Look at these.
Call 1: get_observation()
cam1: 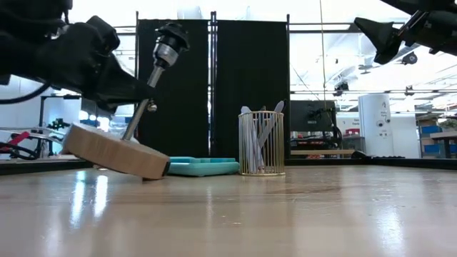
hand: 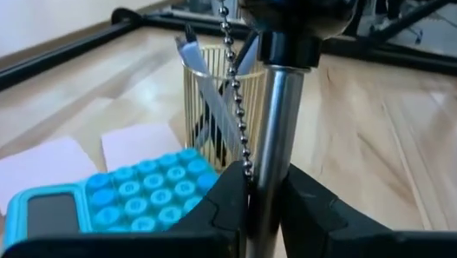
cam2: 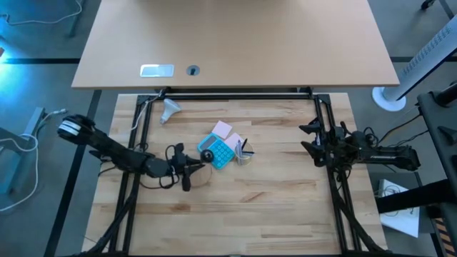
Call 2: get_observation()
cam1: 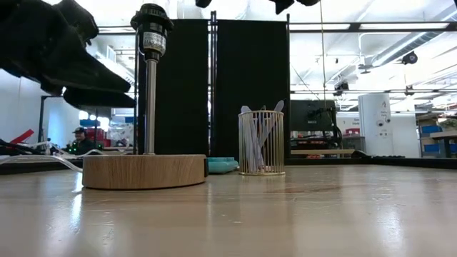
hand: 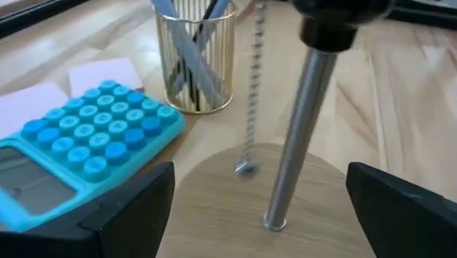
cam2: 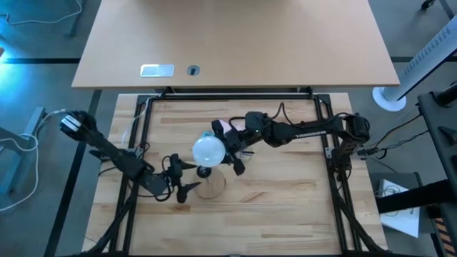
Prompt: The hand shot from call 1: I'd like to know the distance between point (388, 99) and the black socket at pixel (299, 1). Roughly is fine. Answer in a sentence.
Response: Going straight from point (388, 99) to the black socket at pixel (299, 1) covers 432mm.

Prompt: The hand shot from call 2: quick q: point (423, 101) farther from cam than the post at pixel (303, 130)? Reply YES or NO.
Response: YES

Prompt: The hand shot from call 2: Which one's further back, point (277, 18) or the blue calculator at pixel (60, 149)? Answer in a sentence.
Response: When point (277, 18) and the blue calculator at pixel (60, 149) are compared by camera distance, the farther is point (277, 18).

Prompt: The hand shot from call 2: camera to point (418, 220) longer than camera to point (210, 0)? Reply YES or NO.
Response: NO

